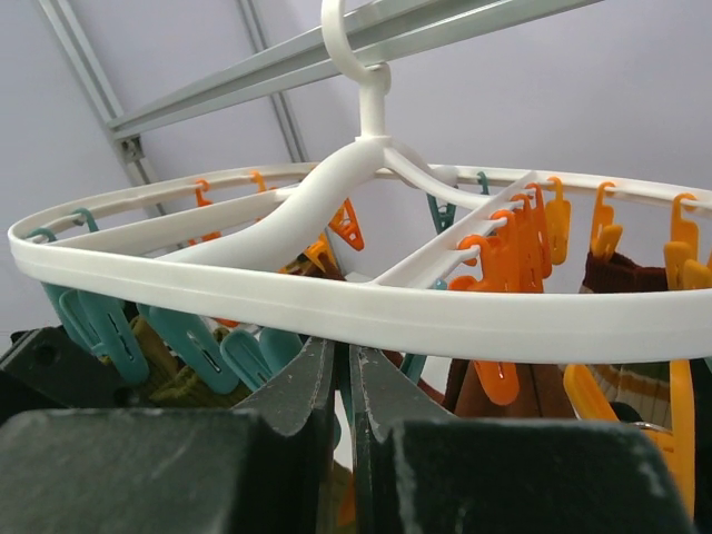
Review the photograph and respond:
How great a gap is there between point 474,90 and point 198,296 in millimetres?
543

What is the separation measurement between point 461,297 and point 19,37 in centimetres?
82.5

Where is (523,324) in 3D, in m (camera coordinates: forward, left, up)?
(0.101, -0.039, -0.013)

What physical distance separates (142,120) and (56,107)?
208mm

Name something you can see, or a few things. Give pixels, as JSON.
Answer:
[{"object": "ring", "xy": [334, 307]}]

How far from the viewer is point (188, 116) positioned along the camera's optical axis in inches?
18.37

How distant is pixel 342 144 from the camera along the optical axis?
844mm

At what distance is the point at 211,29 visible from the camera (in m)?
0.805

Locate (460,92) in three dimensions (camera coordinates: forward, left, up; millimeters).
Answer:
(589, -141, 241)

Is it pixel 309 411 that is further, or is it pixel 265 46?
pixel 265 46

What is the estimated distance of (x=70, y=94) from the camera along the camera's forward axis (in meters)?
0.691

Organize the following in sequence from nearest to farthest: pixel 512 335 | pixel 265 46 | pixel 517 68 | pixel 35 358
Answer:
pixel 512 335, pixel 35 358, pixel 517 68, pixel 265 46

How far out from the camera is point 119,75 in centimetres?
73.2

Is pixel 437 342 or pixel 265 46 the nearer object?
pixel 437 342

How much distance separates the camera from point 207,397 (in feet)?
0.601

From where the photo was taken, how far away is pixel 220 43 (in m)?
0.821

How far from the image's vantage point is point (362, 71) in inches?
9.61

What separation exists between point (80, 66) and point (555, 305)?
0.830 metres
